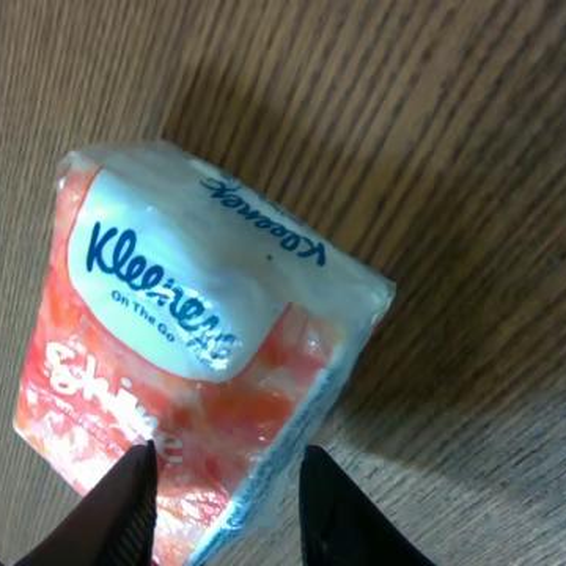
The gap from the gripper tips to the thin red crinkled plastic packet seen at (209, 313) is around 1.4 in.
